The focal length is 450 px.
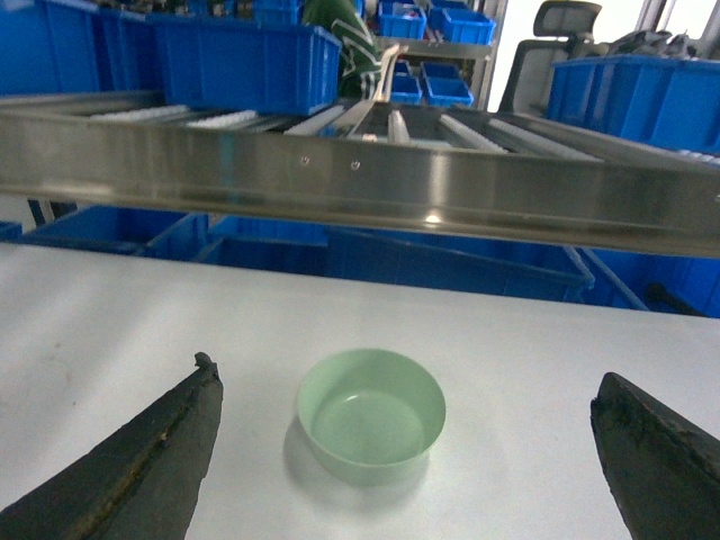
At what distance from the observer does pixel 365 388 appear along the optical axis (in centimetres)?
41.7

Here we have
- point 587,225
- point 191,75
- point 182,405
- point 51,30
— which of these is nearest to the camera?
point 182,405

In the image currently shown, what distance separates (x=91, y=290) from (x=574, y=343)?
0.57m

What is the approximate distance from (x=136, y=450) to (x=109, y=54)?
1.06m

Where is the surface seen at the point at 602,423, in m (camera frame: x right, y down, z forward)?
(0.050, 0.031, 0.096)

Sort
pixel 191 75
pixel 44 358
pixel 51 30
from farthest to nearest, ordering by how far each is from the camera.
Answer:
pixel 191 75, pixel 51 30, pixel 44 358

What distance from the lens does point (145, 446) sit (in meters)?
0.07

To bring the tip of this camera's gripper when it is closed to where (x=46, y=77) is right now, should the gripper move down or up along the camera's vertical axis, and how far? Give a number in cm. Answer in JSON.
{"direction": "up", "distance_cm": 37.0}

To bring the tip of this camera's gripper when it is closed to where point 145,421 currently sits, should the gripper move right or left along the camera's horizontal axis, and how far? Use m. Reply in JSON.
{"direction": "left", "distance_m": 0.048}

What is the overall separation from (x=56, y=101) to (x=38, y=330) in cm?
45.1

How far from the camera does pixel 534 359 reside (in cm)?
48.7

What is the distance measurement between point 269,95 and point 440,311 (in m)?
0.65

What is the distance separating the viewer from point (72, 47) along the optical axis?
0.80 meters

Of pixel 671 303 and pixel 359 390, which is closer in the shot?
pixel 359 390

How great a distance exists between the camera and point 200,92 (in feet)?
3.09

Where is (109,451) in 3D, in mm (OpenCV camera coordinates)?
(-42, 28, 72)

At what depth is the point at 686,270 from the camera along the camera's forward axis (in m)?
1.00

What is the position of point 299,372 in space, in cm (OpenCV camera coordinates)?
(-6.7, 9.1, 44.0)

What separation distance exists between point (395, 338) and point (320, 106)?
2.451 ft

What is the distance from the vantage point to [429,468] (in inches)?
14.26

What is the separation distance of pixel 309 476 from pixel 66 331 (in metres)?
0.31

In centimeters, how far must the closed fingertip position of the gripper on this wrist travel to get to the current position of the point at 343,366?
30.9

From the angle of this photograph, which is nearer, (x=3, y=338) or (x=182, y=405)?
(x=182, y=405)

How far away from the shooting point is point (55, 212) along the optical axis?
1.32 m

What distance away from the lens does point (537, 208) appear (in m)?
0.52

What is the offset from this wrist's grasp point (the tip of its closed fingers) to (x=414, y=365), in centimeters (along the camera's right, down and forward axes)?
(3.2, 5.3, 29.7)

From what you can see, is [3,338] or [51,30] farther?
[51,30]
